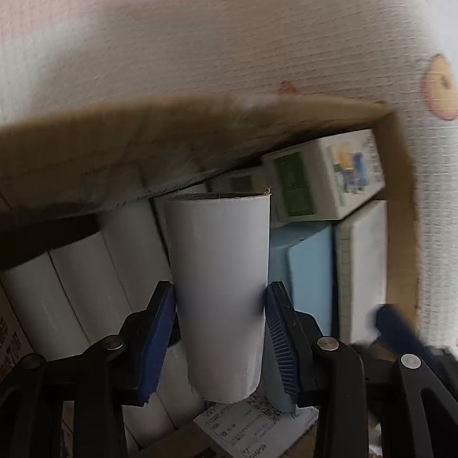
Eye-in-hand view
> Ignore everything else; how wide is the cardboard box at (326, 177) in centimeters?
4.8
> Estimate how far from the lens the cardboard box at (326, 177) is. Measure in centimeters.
15.8
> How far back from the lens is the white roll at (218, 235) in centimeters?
10.3
